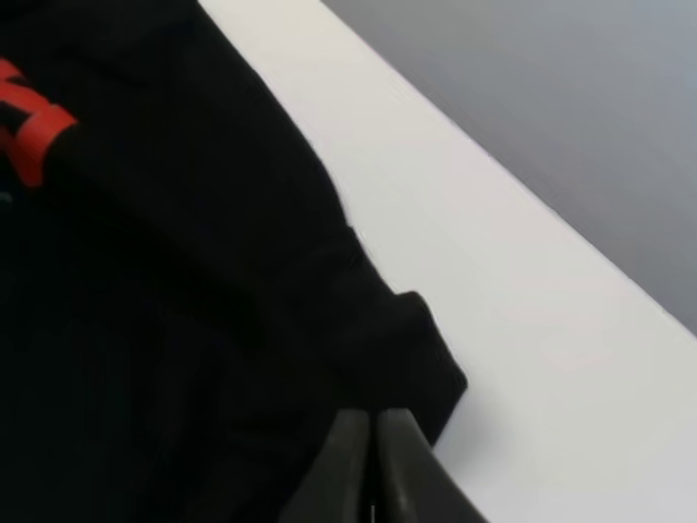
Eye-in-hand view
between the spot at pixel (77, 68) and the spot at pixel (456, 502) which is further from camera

The spot at pixel (77, 68)

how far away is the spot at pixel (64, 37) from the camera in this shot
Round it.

24 centimeters

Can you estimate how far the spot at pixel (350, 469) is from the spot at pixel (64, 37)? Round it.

21 centimeters

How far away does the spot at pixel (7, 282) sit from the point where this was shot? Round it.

22 centimeters

